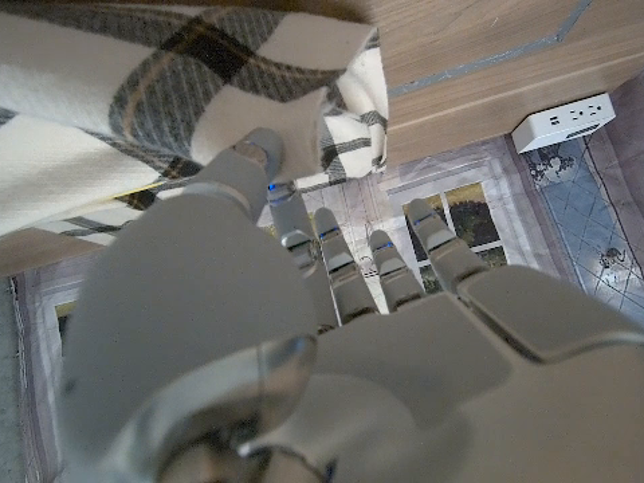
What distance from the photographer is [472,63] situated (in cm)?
37.6

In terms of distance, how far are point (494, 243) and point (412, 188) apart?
0.192m

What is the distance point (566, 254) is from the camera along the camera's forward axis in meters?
0.565

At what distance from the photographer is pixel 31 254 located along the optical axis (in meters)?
0.669

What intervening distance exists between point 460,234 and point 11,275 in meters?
1.110

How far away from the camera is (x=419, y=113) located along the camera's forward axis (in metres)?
0.464

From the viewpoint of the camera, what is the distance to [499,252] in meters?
0.585

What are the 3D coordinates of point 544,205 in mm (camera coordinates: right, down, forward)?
(446, -65, 592)

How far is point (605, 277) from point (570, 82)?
0.331 meters

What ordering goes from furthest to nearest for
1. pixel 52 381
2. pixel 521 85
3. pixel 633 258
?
pixel 52 381, pixel 633 258, pixel 521 85

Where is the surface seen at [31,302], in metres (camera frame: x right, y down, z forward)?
(-0.749, 0.145, 0.780)

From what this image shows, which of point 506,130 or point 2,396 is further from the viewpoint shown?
point 2,396

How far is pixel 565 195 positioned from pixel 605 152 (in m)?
0.111

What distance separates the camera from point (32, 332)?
0.770 meters

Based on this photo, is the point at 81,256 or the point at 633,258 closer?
the point at 633,258

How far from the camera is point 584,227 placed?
0.573 m

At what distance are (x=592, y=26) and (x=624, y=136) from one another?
1.132ft

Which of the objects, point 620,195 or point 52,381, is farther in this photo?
point 52,381

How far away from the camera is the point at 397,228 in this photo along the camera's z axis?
635mm

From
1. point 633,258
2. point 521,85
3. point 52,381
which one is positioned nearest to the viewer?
point 521,85

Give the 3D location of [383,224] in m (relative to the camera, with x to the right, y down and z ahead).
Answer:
(0.132, -0.033, 0.643)

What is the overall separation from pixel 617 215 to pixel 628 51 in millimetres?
280

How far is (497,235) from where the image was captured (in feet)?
1.946
